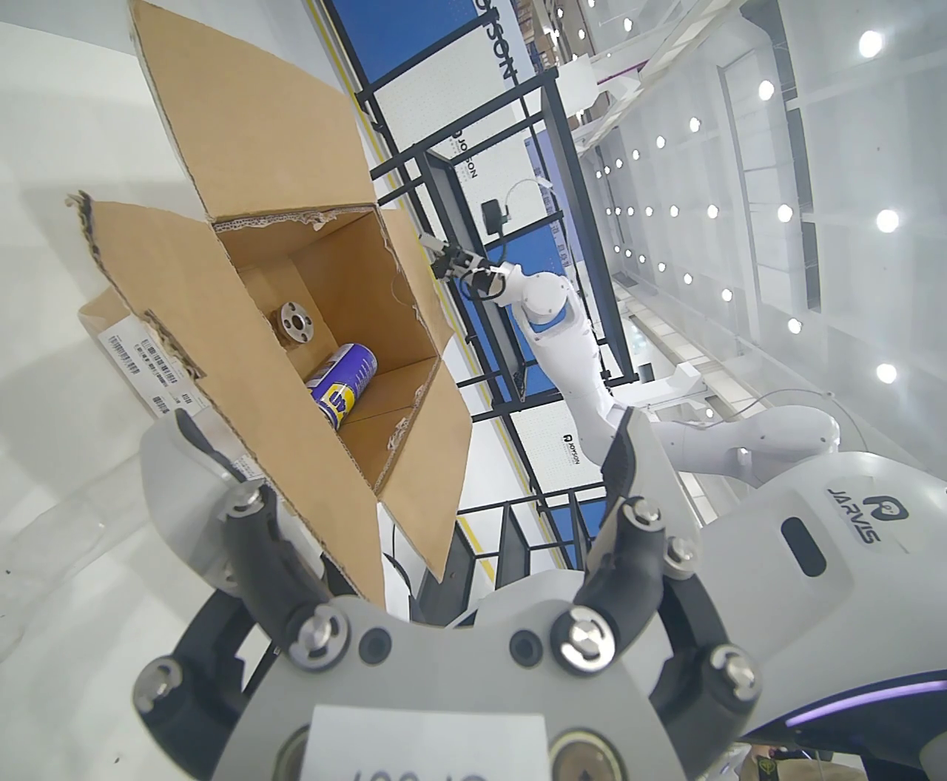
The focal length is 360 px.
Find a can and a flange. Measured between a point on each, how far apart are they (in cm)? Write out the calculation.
Can: at (345, 379), depth ≈ 45.1 cm
Flange: at (294, 322), depth ≈ 46.1 cm
Offset in the image plane ≈ 10.3 cm
Depth offset = 46.1 - 45.1 = 1.0 cm
Total distance = √(offset in the image plane² + depth offset²) = √(10.3² + 1.0²) = 10.3 cm
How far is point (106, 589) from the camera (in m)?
0.230
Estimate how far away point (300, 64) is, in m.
2.008
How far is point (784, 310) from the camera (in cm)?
396.2
